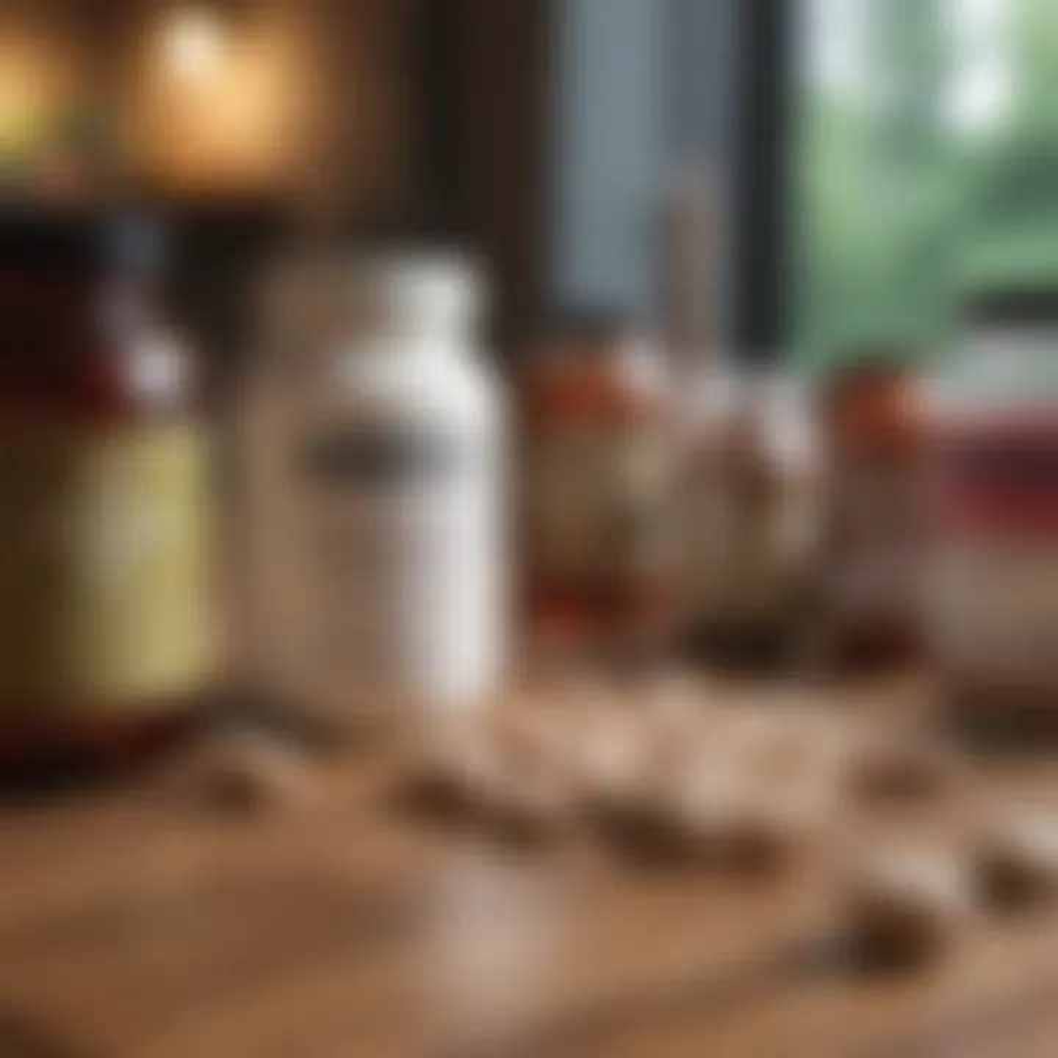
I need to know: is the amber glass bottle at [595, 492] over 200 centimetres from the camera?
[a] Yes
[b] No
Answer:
[b]
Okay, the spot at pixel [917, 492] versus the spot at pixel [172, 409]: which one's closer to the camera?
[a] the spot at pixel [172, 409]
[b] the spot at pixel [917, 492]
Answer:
[a]
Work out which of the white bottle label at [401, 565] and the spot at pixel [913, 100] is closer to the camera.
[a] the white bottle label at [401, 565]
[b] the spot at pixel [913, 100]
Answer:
[a]
